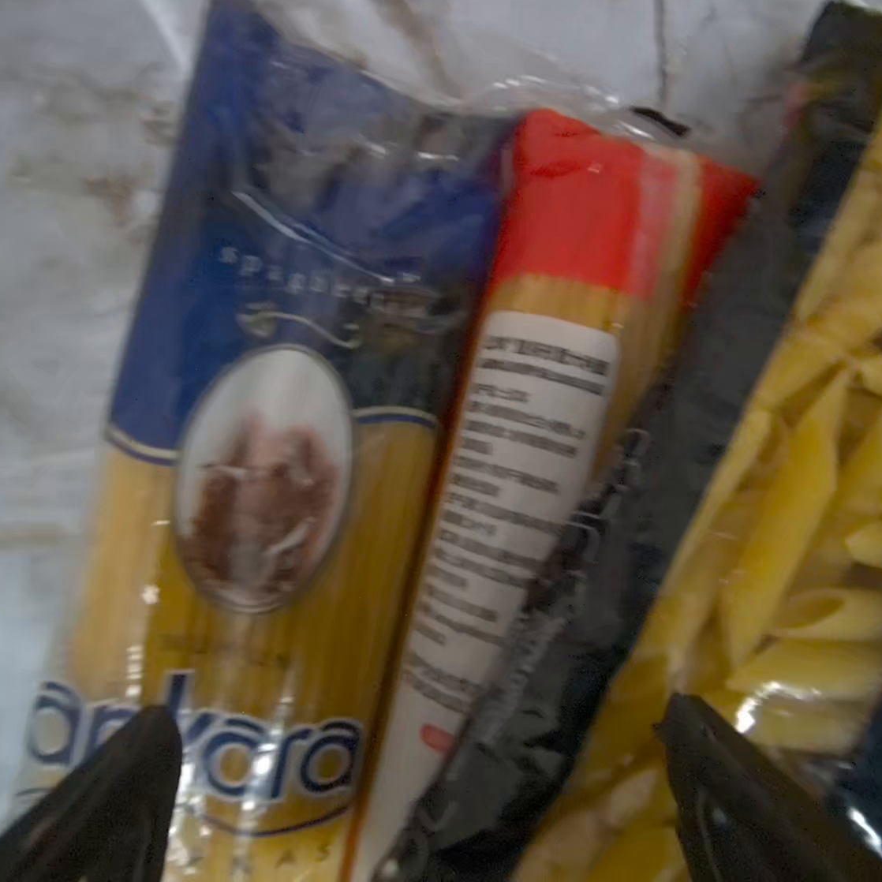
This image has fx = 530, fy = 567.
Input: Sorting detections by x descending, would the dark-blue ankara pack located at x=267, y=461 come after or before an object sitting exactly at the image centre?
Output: after
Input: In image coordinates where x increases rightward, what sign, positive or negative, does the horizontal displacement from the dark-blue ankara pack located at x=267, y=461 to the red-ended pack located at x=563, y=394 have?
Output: positive
